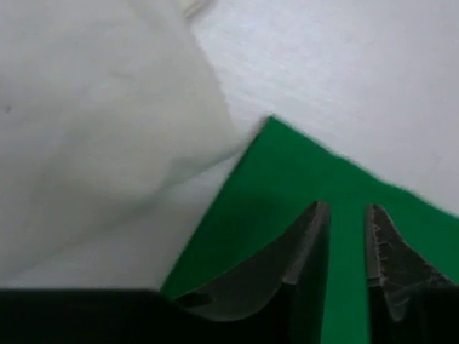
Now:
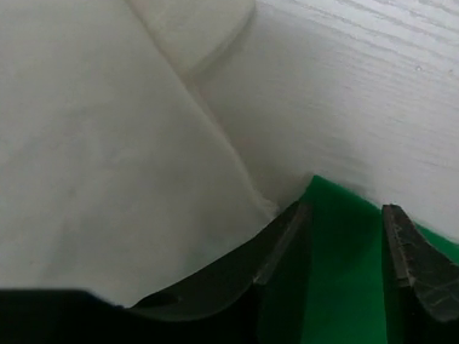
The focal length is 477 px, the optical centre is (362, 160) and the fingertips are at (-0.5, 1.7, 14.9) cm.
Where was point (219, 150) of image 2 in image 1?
[203, 77]
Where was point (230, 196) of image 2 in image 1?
[208, 119]
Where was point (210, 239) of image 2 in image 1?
[190, 153]
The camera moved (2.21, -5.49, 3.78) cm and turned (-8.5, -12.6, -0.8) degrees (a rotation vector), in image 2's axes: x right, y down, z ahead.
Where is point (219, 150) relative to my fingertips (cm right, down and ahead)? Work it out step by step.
Same point in image 1: (203, 77)
Lens distortion: small
Corrected for the turn = (203, 77) rotated by (8.5, 12.6, 0.8) degrees = (311, 6)
Disparity in y = 6 − 150 = -144 px
Pixels from centre = 6 − 160 = -154 px
Depth = (focal length × move down − pixels from centre × move ahead) / disparity = (477 × (-5.49) − (-154) × 3.78) / (-144) = (-2618.73 − (-582.12)) / (-144) = -2036.61 / (-144) = 14.1 cm
Right of the camera = (x − centre x) × depth / focal length = (219 − 362) × 14.1 / 477 = -4.2 cm
Down from the camera = (y − centre y) × depth / focal length = (150 − 160) × 14.1 / 477 = -0.3 cm
Offset = (right, down, depth) − fingertips = (-4.2, -0.3, 14.1) − (-0.5, 1.7, 14.9) = (-3.7, -2.0, -0.8) cm
Between the fingers? no
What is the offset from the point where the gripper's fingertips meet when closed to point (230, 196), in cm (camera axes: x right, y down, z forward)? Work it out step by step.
Same point in image 1: (208, 119)
Lens distortion: small
Corrected for the turn = (208, 119) rotated by (8.5, 12.6, 0.8) degrees = (317, 48)
Disparity in y = 48 − 196 = -148 px
Pixels from centre = 48 − 160 = -112 px
Depth = (focal length × move down − pixels from centre × move ahead) / disparity = (477 × (-5.49) − (-112) × 3.78) / (-148) = (-2618.73 − (-423.36)) / (-148) = -2195.37 / (-148) = 14.8 cm
Right of the camera = (x − centre x) × depth / focal length = (230 − 362) × 14.8 / 477 = -4.1 cm
Down from the camera = (y − centre y) × depth / focal length = (196 − 160) × 14.8 / 477 = 1.1 cm
Offset = (right, down, depth) − fingertips = (-4.1, 1.1, 14.8) − (-0.5, 1.7, 14.9) = (-3.6, -0.6, -0.1) cm
Between the fingers? maybe
